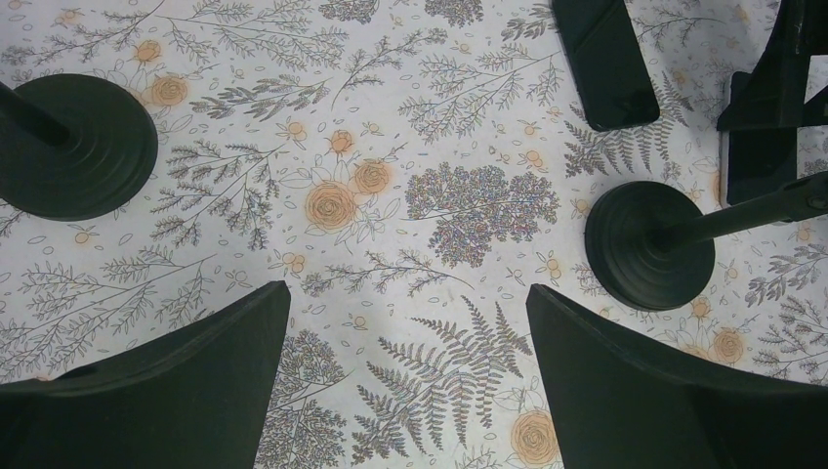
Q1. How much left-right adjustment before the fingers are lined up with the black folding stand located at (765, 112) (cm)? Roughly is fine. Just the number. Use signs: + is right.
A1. +29

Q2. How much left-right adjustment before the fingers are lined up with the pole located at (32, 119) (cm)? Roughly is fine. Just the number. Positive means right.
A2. -25

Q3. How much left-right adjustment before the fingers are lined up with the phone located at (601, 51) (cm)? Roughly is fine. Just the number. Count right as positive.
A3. +18

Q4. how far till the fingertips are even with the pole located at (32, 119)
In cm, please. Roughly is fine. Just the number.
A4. 15

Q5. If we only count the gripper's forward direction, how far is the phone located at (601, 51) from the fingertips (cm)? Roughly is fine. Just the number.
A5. 31

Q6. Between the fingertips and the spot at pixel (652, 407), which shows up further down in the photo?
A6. the spot at pixel (652, 407)

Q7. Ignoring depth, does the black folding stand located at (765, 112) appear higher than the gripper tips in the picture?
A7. yes

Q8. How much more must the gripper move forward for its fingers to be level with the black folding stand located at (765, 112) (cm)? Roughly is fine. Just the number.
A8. 22

